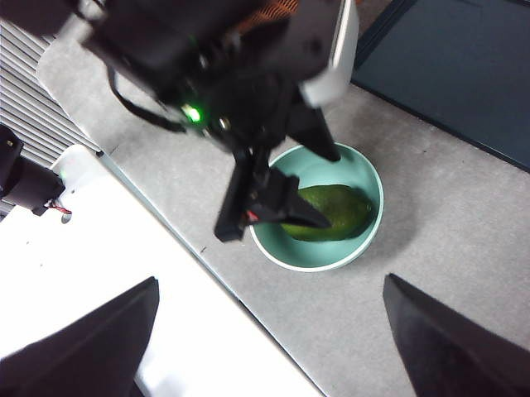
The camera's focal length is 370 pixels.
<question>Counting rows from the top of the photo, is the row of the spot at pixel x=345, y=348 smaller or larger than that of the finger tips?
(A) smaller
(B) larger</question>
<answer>(B) larger</answer>
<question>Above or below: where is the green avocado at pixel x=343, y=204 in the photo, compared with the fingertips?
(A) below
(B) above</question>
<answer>(B) above</answer>
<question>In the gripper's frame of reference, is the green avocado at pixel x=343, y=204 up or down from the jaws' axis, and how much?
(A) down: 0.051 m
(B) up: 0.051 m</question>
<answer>(A) down: 0.051 m</answer>
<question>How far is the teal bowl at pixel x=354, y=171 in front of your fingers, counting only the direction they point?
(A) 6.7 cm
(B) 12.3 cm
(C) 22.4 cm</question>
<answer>(C) 22.4 cm</answer>
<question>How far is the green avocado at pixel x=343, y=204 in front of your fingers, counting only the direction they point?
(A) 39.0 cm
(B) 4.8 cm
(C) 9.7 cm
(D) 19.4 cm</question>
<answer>(D) 19.4 cm</answer>
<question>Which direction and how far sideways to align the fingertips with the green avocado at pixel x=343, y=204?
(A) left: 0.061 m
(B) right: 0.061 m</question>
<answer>(B) right: 0.061 m</answer>
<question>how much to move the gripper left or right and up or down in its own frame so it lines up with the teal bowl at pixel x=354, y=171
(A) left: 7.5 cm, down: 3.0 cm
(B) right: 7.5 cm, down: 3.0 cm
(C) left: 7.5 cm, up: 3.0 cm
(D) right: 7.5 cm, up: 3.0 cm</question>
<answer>(B) right: 7.5 cm, down: 3.0 cm</answer>
